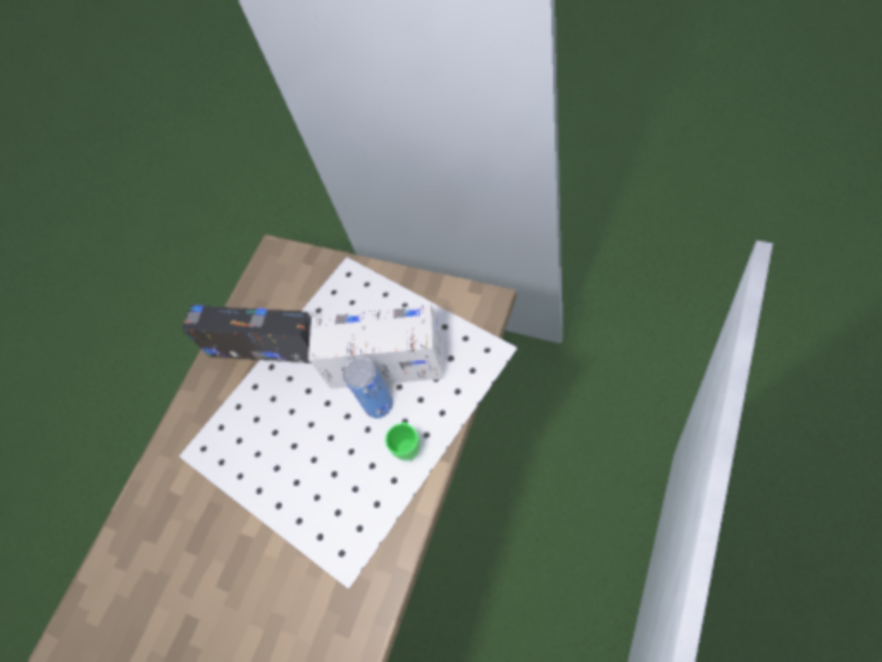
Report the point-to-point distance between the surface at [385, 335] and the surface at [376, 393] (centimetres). 9 centimetres
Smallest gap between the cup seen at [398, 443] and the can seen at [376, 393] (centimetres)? 5 centimetres
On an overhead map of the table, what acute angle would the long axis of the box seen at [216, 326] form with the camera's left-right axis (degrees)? 8°
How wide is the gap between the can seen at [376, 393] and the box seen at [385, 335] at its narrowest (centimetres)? 1 centimetre
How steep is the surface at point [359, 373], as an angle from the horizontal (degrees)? 1°
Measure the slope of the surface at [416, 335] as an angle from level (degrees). 0°
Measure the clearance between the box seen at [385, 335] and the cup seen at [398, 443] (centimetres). 10 centimetres
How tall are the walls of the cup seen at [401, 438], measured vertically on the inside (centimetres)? 5 centimetres
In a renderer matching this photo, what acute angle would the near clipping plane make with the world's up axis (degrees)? 60°
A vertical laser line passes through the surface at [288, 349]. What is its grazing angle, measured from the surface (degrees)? 0°
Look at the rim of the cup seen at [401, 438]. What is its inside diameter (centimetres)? 5 centimetres
